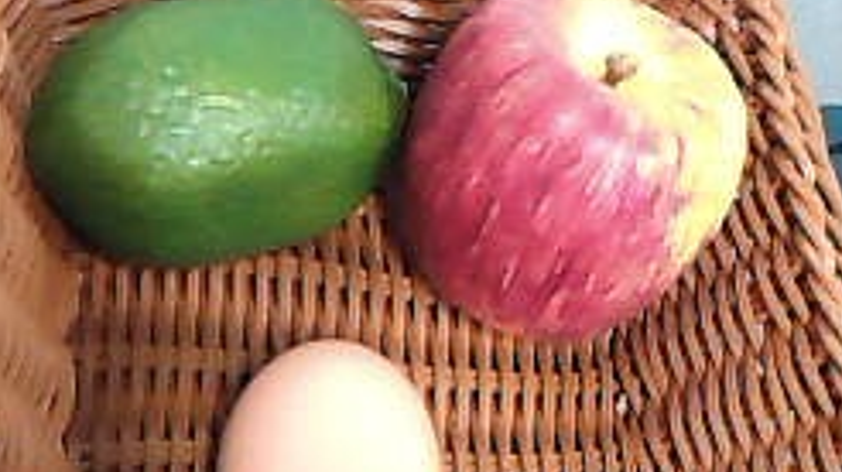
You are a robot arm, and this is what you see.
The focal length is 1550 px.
Judging by the image, how wide do you think the red-yellow apple at (573, 165) is? 0.067 m.
What distance separates the green fruit at (220, 124) from the camera? 0.302 m.
